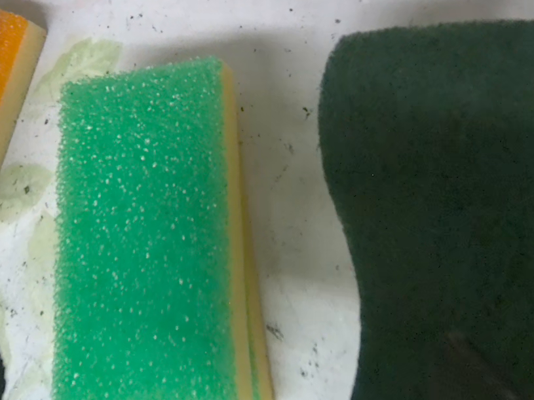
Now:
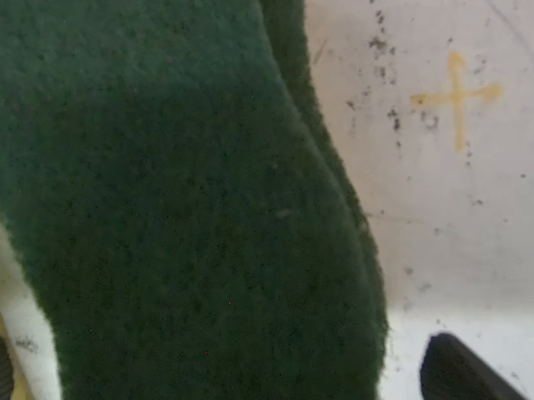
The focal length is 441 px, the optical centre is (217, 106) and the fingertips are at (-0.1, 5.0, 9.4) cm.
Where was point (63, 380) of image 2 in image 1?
[363, 340]
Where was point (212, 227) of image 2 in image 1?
[508, 258]
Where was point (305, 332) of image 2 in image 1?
out of view
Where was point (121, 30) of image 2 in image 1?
[456, 111]
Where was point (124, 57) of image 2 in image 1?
[456, 128]
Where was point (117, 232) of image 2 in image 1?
[432, 244]
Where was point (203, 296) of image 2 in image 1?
[495, 306]
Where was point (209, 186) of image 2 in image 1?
[510, 228]
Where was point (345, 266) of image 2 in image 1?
out of view
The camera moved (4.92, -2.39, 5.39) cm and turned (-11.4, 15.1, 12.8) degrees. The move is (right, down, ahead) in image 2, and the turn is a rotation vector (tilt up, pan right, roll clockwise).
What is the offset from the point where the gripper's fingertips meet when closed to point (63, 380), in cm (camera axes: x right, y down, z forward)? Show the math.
Same point in image 1: (363, 340)
Lens distortion: small
Corrected for the turn = (363, 340) rotated by (11.4, -15.1, -12.8) degrees = (269, 207)
Disparity in x = 269 − 63 = 206 px
Pixels from centre = 269 − 217 = 52 px
Depth = (focal length × move right − pixels from centre × move ahead) / disparity = (441 × 4.92 − 52 × 5.39) / 206 = (2169.72 − 280.28) / 206 = 1889.44 / 206 = 9.2 cm
Right of the camera ≈ -3.2 cm
Down from the camera ≈ 5.3 cm
Offset = (right, down, depth) − fingertips = (-3.2, 5.3, 9.2) − (-0.1, 5.0, 9.4) = (-3.1, 0.3, -0.2) cm
Between the fingers? maybe
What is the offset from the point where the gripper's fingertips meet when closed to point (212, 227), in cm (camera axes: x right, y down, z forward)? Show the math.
Same point in image 1: (508, 258)
Lens distortion: small
Corrected for the turn = (508, 258) rotated by (11.4, -15.1, -12.8) degrees = (370, 108)
Disparity in x = 370 − 212 = 158 px
Pixels from centre = 370 − 217 = 153 px
Depth = (focal length × move right − pixels from centre × move ahead) / disparity = (441 × 4.92 − 153 × 5.39) / 158 = (2169.72 − 824.67) / 158 = 1345.05 / 158 = 8.5 cm
Right of the camera = (x − centre x) × depth / focal length = (212 − 217) × 8.5 / 441 = -0.1 cm
Down from the camera = (y − centre y) × depth / focal length = (227 − 106) × 8.5 / 441 = 2.3 cm
Offset = (right, down, depth) − fingertips = (-0.1, 2.3, 8.5) − (-0.1, 5.0, 9.4) = (0.0, -2.7, -0.9) cm
Between the fingers? no
